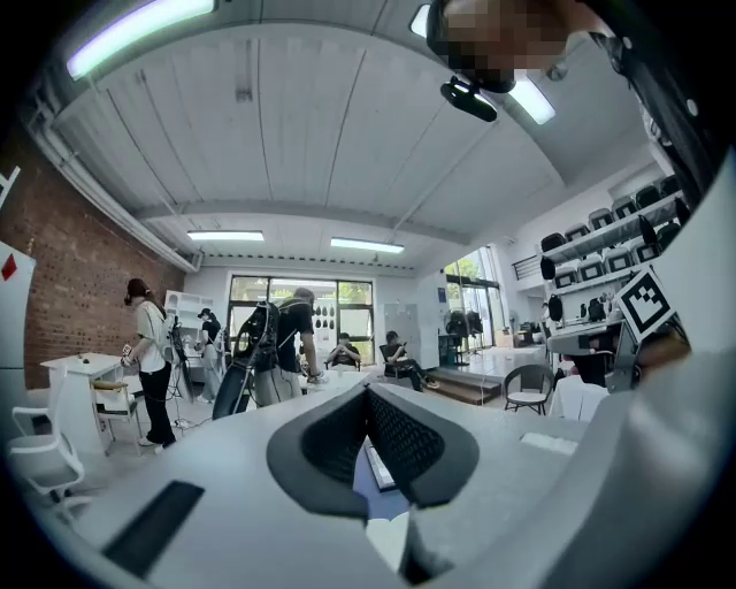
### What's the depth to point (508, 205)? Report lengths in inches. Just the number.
81.9

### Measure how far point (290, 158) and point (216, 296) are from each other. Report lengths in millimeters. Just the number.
3478

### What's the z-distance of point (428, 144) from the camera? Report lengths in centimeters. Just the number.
136.4

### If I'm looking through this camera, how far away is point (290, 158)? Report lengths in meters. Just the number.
1.442

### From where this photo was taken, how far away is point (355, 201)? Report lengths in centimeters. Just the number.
219.6

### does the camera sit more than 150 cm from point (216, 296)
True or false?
True.

